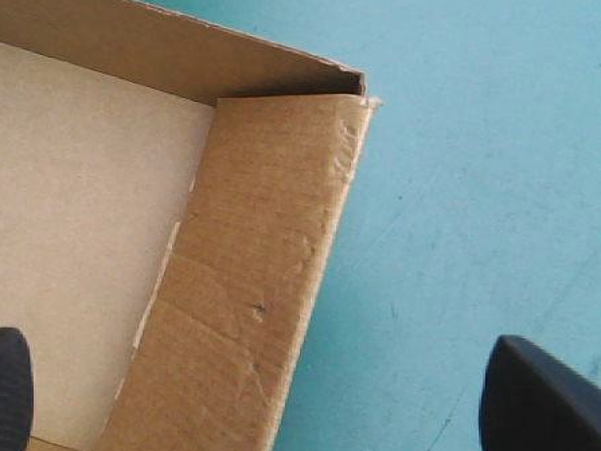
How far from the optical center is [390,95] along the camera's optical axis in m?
0.328

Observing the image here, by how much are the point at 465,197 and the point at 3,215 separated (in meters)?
0.221

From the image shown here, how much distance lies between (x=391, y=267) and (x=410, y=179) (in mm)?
44

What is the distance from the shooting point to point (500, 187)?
0.327 metres

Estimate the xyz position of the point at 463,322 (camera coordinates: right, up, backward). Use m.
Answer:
(0.076, -0.046, -0.322)

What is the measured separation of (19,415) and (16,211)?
21.8cm

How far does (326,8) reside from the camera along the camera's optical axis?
13.04 inches

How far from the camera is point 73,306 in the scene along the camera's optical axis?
31.1 cm

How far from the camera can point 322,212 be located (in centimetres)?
20.2

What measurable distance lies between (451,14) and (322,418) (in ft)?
0.675

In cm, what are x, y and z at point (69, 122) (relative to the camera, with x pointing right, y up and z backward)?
(-11.1, 5.0, -31.3)

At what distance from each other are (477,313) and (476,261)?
25 mm

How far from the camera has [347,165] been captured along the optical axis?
7.96 inches

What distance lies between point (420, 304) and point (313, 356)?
0.056 metres

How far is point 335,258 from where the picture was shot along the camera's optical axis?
32.2cm

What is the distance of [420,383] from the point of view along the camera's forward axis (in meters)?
0.319

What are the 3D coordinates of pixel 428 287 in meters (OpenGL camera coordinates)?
(0.060, -0.030, -0.322)

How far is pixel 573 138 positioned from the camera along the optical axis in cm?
33.0
